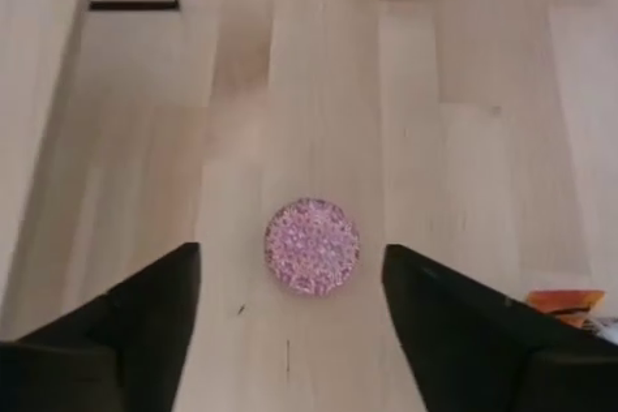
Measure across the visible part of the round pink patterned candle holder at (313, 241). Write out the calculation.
Real span ≈ 6.7 cm
Edges: (279, 279), (343, 214)
Apparent span = √((343 − 279)² + (279 − 214)²) = 91 px
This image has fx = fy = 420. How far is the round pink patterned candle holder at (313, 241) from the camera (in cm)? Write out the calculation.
Distance from the camera = focal length × real span ÷ apparent span = 420 × 6.7 ÷ 91 = 30.9 cm
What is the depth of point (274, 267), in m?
0.305
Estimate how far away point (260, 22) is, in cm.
37.7
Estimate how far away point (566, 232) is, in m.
0.303
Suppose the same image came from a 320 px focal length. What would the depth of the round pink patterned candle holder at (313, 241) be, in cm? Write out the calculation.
Distance from the camera = focal length × real span ÷ apparent span = 320 × 6.7 ÷ 91 = 23.6 cm
